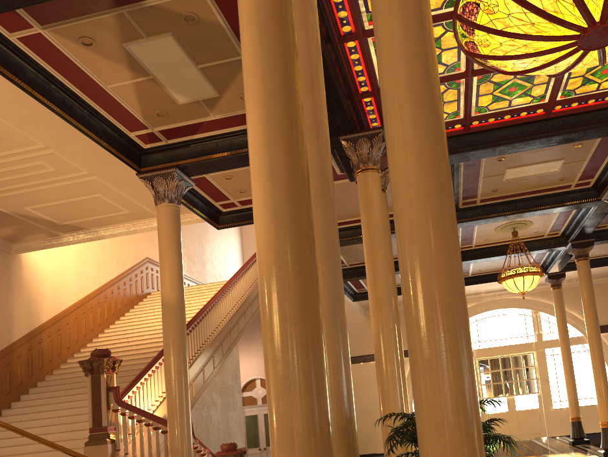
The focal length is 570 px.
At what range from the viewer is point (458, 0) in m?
6.38

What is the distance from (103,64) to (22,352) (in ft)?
26.0

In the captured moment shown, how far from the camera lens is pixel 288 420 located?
2.93 meters

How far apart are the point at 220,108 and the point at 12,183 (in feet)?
14.2

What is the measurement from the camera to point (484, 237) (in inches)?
601

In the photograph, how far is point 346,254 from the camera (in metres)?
15.7

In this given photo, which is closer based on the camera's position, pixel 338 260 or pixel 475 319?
pixel 338 260

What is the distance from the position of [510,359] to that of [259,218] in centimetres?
2204

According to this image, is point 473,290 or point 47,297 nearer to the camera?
point 47,297

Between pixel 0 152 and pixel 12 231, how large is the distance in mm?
3634

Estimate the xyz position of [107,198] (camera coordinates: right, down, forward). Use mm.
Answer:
(-3632, -493, 11164)

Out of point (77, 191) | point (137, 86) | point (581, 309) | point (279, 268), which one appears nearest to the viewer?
point (279, 268)

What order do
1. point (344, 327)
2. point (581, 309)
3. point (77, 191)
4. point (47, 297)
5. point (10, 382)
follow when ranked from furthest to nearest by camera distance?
point (581, 309) → point (47, 297) → point (10, 382) → point (77, 191) → point (344, 327)

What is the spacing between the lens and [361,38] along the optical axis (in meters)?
6.95

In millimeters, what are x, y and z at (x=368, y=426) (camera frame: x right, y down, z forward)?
(2882, 8587, 23570)

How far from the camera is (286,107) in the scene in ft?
11.6

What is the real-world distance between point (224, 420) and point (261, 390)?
20.9 feet

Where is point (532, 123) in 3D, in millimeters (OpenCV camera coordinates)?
(3621, -1659, 9173)

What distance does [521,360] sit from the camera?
2257 cm

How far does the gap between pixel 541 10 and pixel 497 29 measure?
52 centimetres

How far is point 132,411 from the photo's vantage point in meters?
8.43

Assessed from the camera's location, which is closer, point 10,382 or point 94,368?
point 94,368

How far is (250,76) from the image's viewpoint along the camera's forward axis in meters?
3.63
